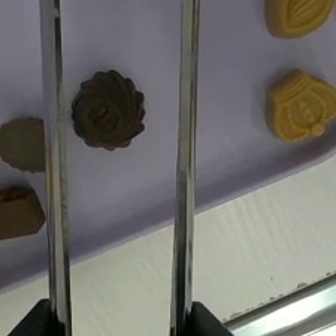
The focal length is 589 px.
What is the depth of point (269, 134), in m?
0.230
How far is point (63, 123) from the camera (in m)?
0.228
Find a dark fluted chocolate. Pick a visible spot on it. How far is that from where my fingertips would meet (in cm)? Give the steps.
Where the fingertips would meet: at (119, 323), depth ≈ 14.9 cm
Dark fluted chocolate: at (109, 109), depth ≈ 21.2 cm
Ahead = object depth − fingertip depth = 21.2 − 14.9 = 6.3 cm
Right of the fingertips ≈ -0.5 cm
Down from the fingertips ≈ -6.9 cm
Straight-line distance = √(ahead² + right² + down²) = √(6.3² + (-0.5)² + (-6.9)²) = 9.4 cm
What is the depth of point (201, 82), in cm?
22.3
